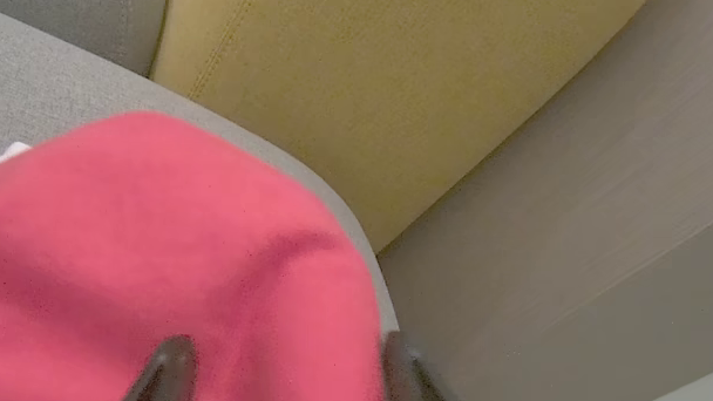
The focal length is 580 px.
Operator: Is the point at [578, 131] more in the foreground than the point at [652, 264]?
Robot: nope
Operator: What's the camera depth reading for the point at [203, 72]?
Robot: About 0.489 metres from the camera.
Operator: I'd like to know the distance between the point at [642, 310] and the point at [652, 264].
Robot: 0.058 metres
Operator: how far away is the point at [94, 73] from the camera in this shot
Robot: That's 0.340 metres.
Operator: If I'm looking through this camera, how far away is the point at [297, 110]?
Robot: That's 0.501 metres.
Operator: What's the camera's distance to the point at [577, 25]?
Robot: Estimated at 0.500 metres.
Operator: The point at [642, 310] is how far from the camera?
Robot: Approximately 0.484 metres.
